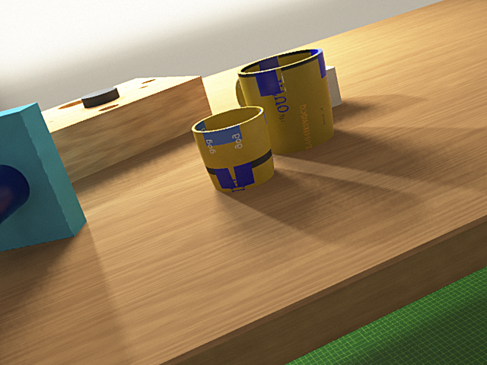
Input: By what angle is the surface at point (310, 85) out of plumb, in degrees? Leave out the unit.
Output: 2
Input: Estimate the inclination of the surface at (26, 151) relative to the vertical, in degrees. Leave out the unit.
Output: 0
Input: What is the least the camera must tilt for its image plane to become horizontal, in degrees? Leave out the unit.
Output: 69
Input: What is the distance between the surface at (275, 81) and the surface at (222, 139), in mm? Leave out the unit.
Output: 76
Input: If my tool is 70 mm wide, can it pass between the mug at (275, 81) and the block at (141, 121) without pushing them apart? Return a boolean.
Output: True
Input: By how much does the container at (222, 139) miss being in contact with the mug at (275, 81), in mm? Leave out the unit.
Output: 17
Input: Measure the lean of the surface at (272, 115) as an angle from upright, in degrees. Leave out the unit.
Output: 4
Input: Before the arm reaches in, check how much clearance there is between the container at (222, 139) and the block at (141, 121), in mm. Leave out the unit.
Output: 172
